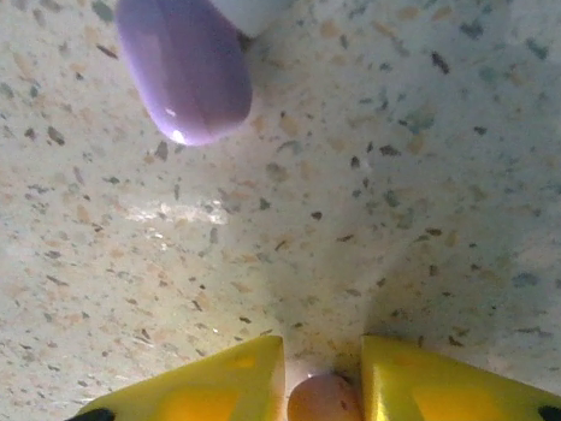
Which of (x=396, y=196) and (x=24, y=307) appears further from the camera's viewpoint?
(x=24, y=307)

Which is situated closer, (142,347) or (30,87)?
(30,87)

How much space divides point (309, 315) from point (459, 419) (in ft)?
0.103

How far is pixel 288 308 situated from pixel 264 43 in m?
0.049

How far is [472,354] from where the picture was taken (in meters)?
0.086

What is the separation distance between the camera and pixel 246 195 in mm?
79

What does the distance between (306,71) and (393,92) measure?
1.2 cm

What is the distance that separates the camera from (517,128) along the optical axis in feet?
0.203

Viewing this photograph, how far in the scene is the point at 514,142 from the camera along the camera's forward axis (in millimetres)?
63

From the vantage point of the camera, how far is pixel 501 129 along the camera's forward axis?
0.205ft

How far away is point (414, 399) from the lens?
67mm

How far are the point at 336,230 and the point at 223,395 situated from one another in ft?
0.100

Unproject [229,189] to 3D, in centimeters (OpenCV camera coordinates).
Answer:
(-0.8, -0.4, 7.9)

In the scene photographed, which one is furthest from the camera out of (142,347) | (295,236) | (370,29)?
(142,347)

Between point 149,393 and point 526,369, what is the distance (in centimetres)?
6.6

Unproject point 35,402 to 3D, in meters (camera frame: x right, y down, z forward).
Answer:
(-0.064, 0.050, 0.130)

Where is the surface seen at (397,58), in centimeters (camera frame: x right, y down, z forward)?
(1.6, -2.0, 6.1)

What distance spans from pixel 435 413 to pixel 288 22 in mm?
61

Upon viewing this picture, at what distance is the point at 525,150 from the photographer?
0.208ft

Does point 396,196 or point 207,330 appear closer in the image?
point 396,196

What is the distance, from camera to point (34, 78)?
7.6cm

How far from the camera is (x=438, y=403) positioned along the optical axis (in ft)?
0.232

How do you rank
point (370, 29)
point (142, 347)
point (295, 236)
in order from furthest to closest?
point (142, 347), point (295, 236), point (370, 29)
